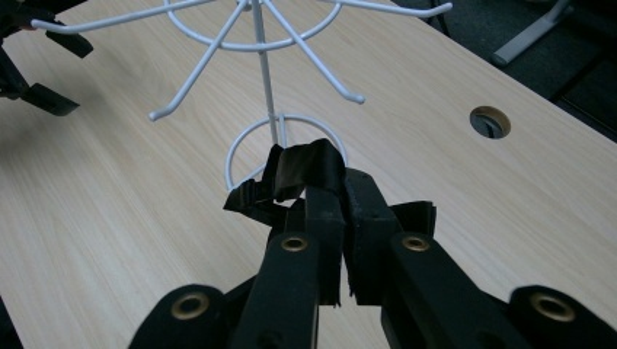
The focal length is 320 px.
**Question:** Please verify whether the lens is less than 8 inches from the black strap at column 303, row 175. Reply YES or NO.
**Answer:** YES.

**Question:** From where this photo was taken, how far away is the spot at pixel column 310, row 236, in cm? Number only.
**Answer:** 7.4

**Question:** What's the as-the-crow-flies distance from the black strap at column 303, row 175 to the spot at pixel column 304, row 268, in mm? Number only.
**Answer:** 55

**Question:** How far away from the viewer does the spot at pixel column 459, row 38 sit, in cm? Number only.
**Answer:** 146.7

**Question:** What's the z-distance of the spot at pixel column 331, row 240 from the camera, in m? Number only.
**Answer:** 0.078

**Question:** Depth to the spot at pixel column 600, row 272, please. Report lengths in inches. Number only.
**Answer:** 12.2

